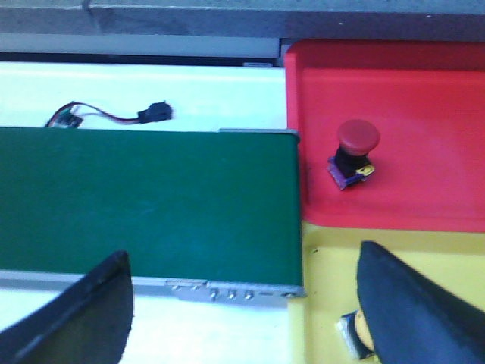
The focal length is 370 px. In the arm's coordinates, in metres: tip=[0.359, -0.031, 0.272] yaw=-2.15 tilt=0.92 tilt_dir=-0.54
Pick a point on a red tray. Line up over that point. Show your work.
Red tray: at (418, 90)
Going straight down, the gripper lands at: (264, 362)
Gap right in the picture ~ 0.207 m
Gap up in the picture ~ 0.304 m
Picture right, in the arm's axes = (cos(yaw), sin(yaw)) = (cos(-2.15), sin(-2.15)) = (-0.547, -0.837)
Picture up, in the arm's axes = (-sin(yaw), cos(yaw)) = (0.837, -0.547)
Move = gap right * picture right + gap up * picture up = 0.207 * (-0.547, -0.837) + 0.304 * (0.837, -0.547) = (0.141, -0.340) m
New position = tip + move = (0.359, -0.031) + (0.141, -0.340) = (0.500, -0.371) m
Distance to move = sqrt(0.141**2 + (-0.340)**2) = 0.368 m
Lined up before moving (within 0.02 m)? 0.368 >= 0.02, so no
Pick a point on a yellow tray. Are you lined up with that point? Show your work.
Yellow tray: at (450, 258)
Going straight down, the gripper lands at: (264, 362)
Gap right in the picture ~ 0.186 m
Gap up in the picture ~ 0.089 m
Picture right, in the arm's axes = (cos(yaw), sin(yaw)) = (cos(-2.15), sin(-2.15)) = (-0.547, -0.837)
Picture up, in the arm's axes = (-sin(yaw), cos(yaw)) = (0.837, -0.547)
Move = gap right * picture right + gap up * picture up = 0.186 * (-0.547, -0.837) + 0.089 * (0.837, -0.547) = (-0.027, -0.204) m
New position = tip + move = (0.359, -0.031) + (-0.027, -0.204) = (0.332, -0.235) m
Distance to move = sqrt((-0.027)**2 + (-0.204)**2) = 0.206 m
Lined up (within 0.02 m)? 0.206 >= 0.02, so no
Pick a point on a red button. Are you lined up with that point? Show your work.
Red button: at (358, 134)
Going straight down, the gripper lands at: (264, 362)
Gap right in the picture ~ 0.096 m
Gap up in the picture ~ 0.181 m
Picture right, in the arm's axes = (cos(yaw), sin(yaw)) = (cos(-2.15), sin(-2.15)) = (-0.547, -0.837)
Picture up, in the arm's axes = (-sin(yaw), cos(yaw)) = (0.837, -0.547)
Move = gap right * picture right + gap up * picture up = 0.096 * (-0.547, -0.837) + 0.181 * (0.837, -0.547) = (0.099, -0.179) m
New position = tip + move = (0.359, -0.031) + (0.099, -0.179) = (0.458, -0.210) m
Distance to move = sqrt(0.099**2 + (-0.179)**2) = 0.205 m
Lined up (within 0.02 m)? 0.205 >= 0.02, so no
